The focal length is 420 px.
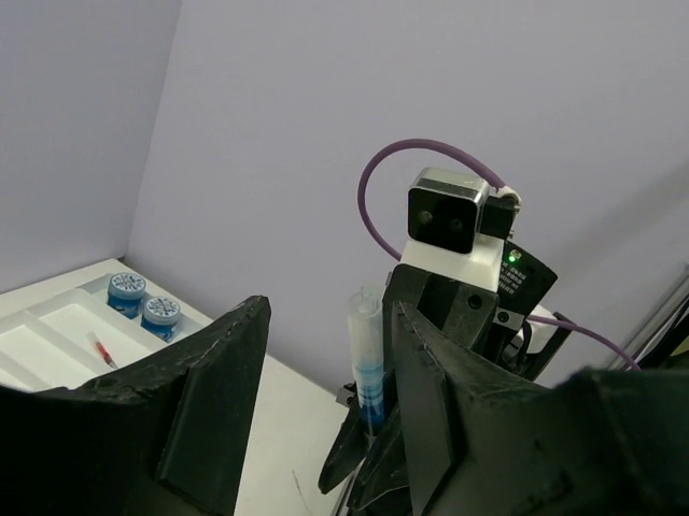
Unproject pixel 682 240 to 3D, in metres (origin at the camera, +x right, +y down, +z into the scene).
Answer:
(0.511, -0.033, 0.633)

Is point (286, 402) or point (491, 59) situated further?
point (286, 402)

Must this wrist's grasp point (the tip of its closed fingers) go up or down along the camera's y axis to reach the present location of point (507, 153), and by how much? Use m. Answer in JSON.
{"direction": "up", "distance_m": 0.193}

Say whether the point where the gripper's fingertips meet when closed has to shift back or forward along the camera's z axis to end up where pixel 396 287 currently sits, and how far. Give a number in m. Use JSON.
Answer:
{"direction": "forward", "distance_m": 0.088}

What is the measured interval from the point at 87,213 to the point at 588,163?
3.018 ft

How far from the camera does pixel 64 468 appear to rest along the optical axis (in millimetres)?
47

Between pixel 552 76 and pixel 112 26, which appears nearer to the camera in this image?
pixel 552 76

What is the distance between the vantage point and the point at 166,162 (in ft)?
2.977

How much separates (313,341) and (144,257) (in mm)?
458

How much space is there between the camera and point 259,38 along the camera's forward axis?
30.10 inches

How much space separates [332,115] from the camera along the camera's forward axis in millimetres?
761

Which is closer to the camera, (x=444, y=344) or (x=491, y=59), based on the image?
(x=444, y=344)

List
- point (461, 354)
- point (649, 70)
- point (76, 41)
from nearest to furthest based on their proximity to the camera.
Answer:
point (461, 354)
point (649, 70)
point (76, 41)

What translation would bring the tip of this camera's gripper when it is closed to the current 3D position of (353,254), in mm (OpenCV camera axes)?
(24, -32, 675)

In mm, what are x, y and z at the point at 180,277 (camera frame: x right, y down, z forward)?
(-383, 37, 983)

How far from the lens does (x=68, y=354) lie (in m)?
0.696

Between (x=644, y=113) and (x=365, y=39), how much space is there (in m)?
0.441

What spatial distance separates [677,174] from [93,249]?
108.2cm

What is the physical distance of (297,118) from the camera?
2.573 ft

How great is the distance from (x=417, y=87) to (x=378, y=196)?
0.195 m

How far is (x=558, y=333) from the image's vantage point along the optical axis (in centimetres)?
53.1

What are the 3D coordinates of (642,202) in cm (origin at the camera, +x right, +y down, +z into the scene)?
(45.3, -9.0, 63.6)

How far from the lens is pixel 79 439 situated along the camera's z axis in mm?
49

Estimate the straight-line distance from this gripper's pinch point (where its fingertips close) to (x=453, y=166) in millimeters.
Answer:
623

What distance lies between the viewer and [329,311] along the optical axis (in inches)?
34.52

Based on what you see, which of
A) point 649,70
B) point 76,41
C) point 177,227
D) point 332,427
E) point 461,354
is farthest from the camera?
point 177,227

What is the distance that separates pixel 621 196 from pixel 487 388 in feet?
2.326
